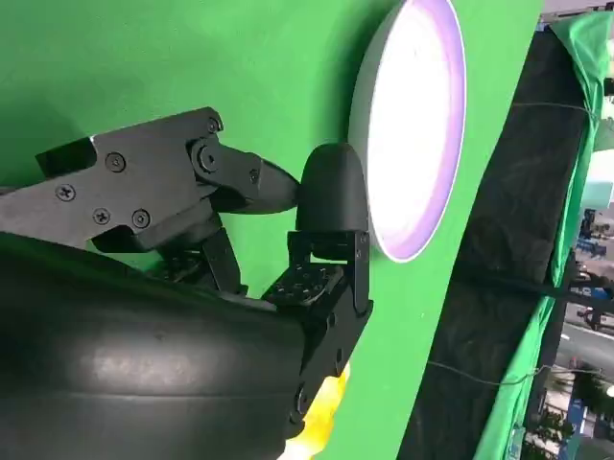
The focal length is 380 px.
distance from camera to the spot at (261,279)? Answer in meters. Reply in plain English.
Looking through the camera, the spot at (261,279) is about 0.232m away.

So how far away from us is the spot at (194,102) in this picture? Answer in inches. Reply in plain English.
From the lens, the spot at (194,102) is about 6.6in away.

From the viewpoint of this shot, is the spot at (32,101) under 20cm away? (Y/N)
Y

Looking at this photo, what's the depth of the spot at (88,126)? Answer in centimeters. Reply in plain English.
The camera is separated from the spot at (88,126) by 13.7cm.

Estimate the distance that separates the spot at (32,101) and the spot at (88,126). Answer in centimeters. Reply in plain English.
The real-world distance between the spot at (32,101) and the spot at (88,126) is approximately 1.8cm.

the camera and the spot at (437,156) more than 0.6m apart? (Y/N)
N

